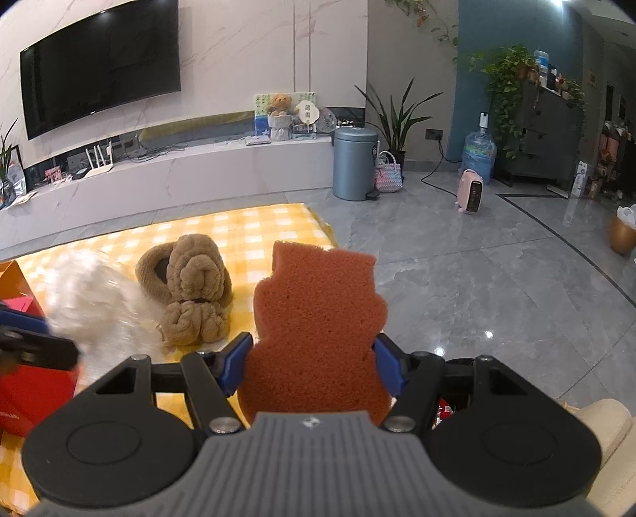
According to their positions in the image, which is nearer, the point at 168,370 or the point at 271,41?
the point at 168,370

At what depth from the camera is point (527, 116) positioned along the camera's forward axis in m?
1.671

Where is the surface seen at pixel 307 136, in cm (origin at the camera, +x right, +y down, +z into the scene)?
(-4.0, -78.2, 166.1)

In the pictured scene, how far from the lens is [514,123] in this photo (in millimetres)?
1761

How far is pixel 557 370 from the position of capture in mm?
667

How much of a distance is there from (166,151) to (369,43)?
4.776ft

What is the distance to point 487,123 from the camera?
1.813m

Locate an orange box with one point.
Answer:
[12,274]

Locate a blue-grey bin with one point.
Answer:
(355,162)

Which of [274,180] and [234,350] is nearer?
[234,350]

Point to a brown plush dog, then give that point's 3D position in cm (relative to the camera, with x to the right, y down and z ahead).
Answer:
[194, 286], at (-12.5, 1.9, 29.4)

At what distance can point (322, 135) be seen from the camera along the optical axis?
1677mm

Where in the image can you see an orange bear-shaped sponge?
(318, 318)

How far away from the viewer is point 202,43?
4.197 feet

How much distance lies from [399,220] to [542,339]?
2.923 ft

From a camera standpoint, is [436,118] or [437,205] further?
[436,118]

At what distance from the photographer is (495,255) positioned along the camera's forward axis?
119.4 centimetres

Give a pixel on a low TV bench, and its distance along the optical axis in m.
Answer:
(179, 175), 1.504 m

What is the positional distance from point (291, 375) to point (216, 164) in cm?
163.7

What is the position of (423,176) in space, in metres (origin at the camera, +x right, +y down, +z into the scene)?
(0.798, -0.667, 2.014)

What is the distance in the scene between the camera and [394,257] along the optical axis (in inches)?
46.41

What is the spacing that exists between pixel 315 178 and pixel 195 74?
0.991 metres
